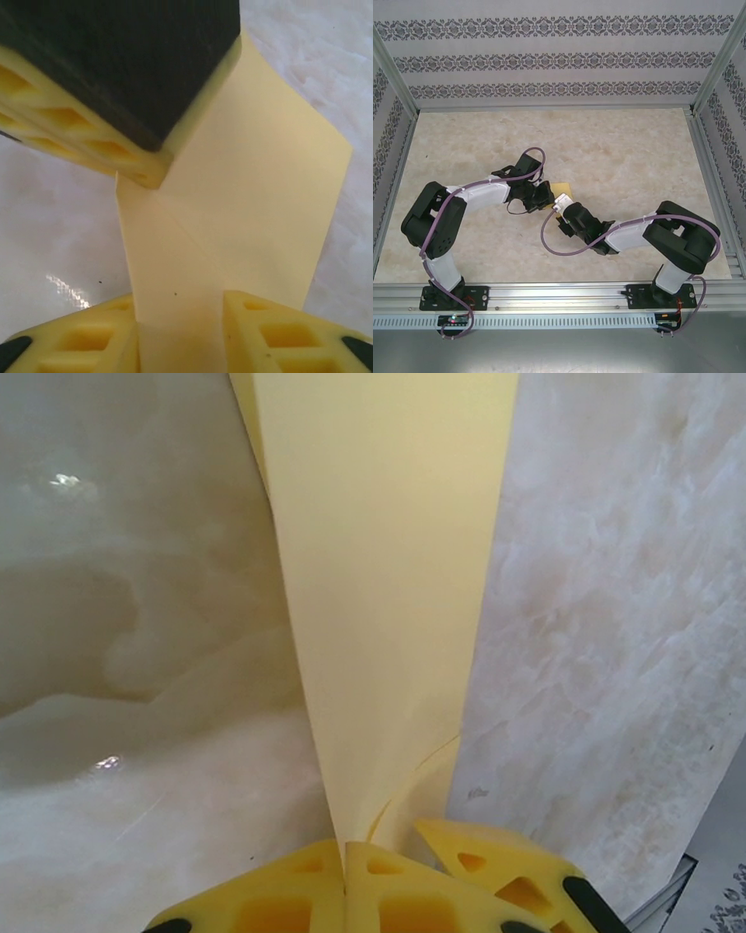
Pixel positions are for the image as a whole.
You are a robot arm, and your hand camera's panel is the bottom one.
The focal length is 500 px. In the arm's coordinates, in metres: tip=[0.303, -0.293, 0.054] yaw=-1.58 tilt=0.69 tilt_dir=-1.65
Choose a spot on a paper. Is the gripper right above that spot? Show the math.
Paper: at (383, 603)
Spot straight below the gripper: (245, 766)
Error right in the picture ≈ 0.041 m
Error up in the picture ≈ 0.032 m
Picture right, in the arm's axes = (cos(yaw), sin(yaw)) = (cos(-1.58), sin(-1.58)) = (-0.009, -1.000)
Picture up, in the arm's axes = (-sin(yaw), cos(yaw)) = (1.000, -0.009)
Move = error right · picture right + error up · picture up = 0.041 · (-0.009, -1.000) + 0.032 · (1.000, -0.009) = (0.032, -0.041) m
New position = tip + move = (0.303, -0.293) + (0.032, -0.041) = (0.335, -0.334) m
Length of the move = √(0.032² + (-0.041)²) = 0.052 m
Lined up (within 0.02 m)? 0.052 ≥ 0.02, so no
